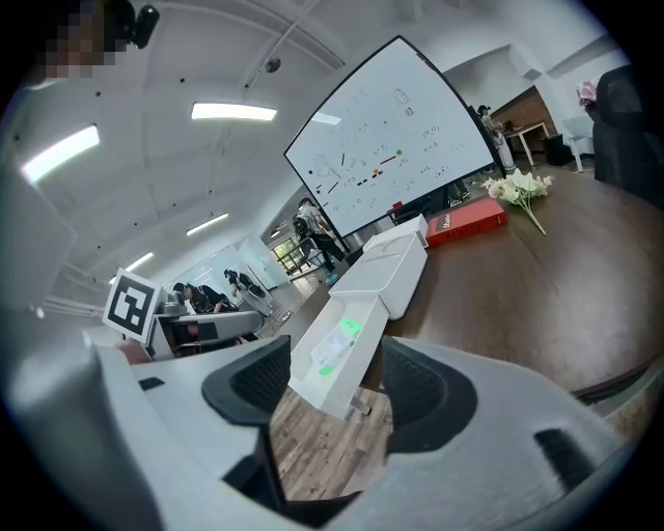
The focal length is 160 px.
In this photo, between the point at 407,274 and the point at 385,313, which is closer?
the point at 385,313

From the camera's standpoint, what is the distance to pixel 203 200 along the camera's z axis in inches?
136.85

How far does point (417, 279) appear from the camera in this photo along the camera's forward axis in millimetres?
367

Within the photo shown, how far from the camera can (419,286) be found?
1.161 feet

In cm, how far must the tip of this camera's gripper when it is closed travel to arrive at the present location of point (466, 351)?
21.7

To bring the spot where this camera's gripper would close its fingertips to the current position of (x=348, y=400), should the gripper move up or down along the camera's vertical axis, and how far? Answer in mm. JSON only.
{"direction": "down", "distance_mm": 163}

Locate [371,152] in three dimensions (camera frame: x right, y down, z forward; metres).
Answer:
(0.238, -0.667, 0.842)

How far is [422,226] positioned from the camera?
0.499 metres

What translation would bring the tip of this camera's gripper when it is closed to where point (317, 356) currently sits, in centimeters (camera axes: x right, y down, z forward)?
(-2.7, 15.7, 20.5)

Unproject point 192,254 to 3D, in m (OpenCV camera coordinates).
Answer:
(-4.097, -0.180, 3.650)

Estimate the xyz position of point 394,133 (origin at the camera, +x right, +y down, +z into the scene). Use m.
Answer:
(0.349, -0.727, 0.712)

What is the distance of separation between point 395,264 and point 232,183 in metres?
5.102

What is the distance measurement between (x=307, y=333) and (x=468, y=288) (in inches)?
14.38

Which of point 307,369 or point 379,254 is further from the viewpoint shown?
point 379,254

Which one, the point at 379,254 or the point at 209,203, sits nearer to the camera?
the point at 379,254

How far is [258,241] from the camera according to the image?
5.085m

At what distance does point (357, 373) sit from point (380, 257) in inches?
11.76

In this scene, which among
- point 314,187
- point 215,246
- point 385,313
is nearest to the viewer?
point 385,313

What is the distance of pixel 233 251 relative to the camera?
4.498 metres

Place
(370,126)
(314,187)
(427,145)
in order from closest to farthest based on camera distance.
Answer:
(427,145)
(370,126)
(314,187)

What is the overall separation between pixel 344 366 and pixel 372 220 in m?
1.025

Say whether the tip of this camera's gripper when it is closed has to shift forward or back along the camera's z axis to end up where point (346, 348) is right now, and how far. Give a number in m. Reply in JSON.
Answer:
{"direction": "forward", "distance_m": 0.183}

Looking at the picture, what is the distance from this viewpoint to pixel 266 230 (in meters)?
5.033

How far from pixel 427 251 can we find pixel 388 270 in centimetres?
22.2

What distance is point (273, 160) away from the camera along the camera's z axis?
10.969ft

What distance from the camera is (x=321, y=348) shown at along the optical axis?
327 mm

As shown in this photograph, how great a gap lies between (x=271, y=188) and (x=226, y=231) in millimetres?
2126
